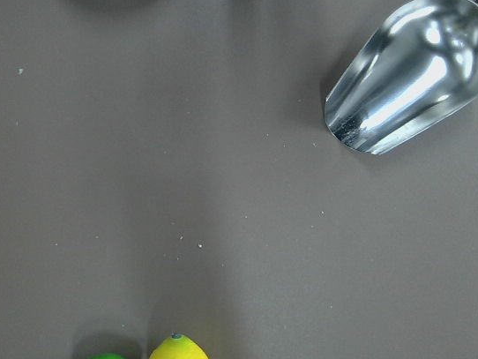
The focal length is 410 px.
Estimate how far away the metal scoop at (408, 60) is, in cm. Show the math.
Physical size ~ 9.7 cm
Edges: (385, 21), (443, 118)
Apparent size = sqrt((443 - 385)**2 + (118 - 21)**2) = 113 px
Distance = focal length * physical size / apparent size = 410 * 9.7 / 113 = 35.2 cm
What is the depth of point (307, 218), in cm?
38.2
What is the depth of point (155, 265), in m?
0.393
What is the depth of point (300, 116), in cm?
38.5
